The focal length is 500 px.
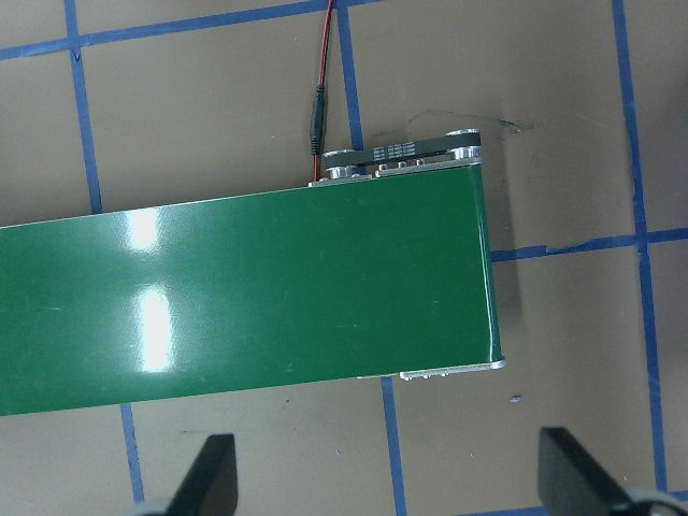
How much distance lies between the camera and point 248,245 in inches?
15.00

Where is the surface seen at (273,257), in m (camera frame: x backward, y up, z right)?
(-0.381, -0.002, -0.059)

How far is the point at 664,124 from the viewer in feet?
1.403

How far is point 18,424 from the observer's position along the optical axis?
463 mm

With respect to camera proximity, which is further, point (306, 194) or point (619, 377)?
point (619, 377)

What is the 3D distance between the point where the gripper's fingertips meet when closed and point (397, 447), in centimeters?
31.7

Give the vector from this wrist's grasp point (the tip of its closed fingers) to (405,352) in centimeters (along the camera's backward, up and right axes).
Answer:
(-21.9, -1.4, 3.1)

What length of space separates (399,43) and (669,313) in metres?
0.336

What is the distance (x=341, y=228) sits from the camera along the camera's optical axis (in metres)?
0.377

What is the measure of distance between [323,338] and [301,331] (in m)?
0.017

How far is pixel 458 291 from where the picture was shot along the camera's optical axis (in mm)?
376

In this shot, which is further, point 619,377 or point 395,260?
point 619,377

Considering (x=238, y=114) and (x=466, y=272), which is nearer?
(x=466, y=272)

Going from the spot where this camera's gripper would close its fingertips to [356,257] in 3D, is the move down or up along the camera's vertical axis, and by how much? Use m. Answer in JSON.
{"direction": "up", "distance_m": 0.058}

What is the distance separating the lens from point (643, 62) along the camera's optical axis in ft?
1.394

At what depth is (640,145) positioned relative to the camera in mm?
429

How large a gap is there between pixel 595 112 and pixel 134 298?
0.413 m

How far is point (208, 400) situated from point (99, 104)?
0.932ft

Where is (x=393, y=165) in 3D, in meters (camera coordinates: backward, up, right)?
(-0.396, 0.072, 0.035)

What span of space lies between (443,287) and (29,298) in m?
0.322

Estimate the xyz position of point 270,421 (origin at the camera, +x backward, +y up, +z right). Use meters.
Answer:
(-0.455, -0.153, -0.073)

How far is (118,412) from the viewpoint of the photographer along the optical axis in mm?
459

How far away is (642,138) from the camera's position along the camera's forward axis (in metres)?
0.429

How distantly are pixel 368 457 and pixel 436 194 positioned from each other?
25.0 cm

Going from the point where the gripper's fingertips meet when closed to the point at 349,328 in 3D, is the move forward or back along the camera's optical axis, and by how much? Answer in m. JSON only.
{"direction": "forward", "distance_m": 0.220}
